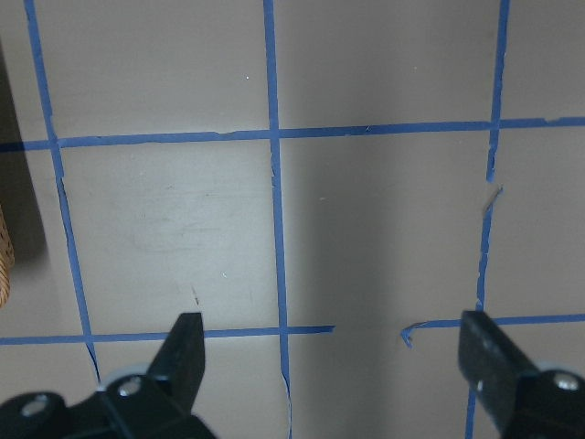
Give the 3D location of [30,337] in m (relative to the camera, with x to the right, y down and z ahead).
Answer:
(-0.322, 0.141, 0.514)

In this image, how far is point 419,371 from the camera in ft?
1.727

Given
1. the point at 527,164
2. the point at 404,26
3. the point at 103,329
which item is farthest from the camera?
the point at 103,329

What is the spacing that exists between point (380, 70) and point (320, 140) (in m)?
0.095

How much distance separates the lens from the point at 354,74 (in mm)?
445

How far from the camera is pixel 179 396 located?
0.107 meters

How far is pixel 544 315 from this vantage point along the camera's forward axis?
50.9cm

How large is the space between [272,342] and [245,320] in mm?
44

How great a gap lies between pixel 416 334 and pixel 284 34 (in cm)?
37.3

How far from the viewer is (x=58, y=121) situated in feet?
1.488

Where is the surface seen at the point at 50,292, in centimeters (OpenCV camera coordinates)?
(-28.9, 8.4, 50.0)

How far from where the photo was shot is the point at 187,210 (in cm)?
47.8

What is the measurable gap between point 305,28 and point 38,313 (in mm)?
448

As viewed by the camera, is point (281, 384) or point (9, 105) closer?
point (9, 105)

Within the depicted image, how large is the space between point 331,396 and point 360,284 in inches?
6.08

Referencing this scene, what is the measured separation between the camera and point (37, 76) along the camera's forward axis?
0.442 metres

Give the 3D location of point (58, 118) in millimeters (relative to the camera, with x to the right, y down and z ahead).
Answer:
(-252, -110, 453)

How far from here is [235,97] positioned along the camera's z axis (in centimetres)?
44.9

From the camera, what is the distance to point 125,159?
1.521ft

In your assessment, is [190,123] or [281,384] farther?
[281,384]

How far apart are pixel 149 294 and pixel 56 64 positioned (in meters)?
0.268

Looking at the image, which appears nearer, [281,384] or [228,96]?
[228,96]

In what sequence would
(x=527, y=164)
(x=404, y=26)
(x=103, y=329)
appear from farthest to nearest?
(x=103, y=329) → (x=527, y=164) → (x=404, y=26)
